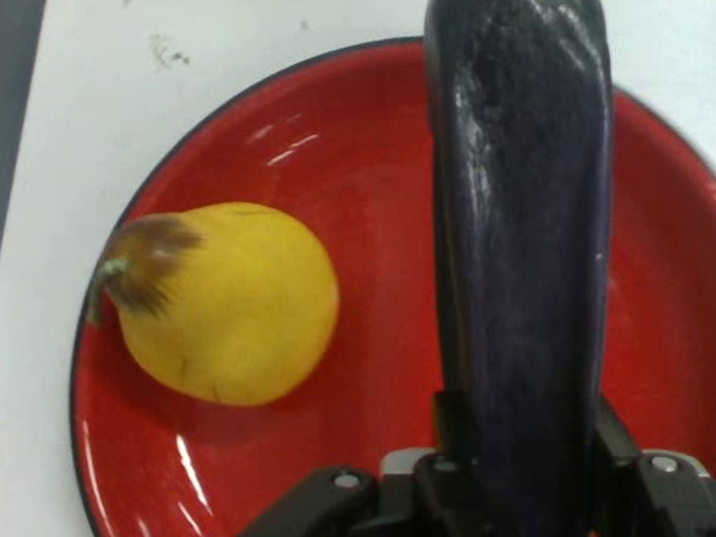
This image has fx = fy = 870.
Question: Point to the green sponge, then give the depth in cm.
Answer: not in frame

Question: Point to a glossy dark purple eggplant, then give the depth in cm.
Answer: <520, 223>, 14.9 cm

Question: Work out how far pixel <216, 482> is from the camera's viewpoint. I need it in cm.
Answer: 33.5 cm

